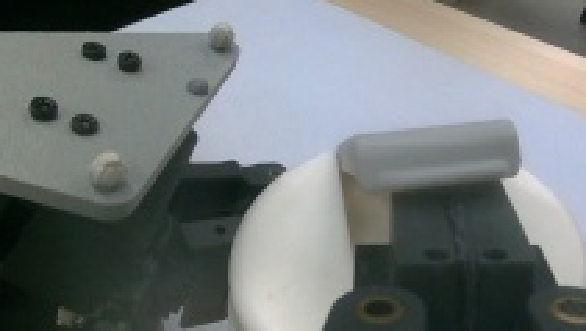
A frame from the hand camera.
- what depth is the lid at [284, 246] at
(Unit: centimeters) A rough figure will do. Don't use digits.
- thirteen centimetres
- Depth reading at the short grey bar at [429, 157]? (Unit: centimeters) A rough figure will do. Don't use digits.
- nine centimetres
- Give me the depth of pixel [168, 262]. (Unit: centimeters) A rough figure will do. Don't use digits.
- sixteen centimetres
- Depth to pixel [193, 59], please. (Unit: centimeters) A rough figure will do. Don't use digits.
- thirteen centimetres
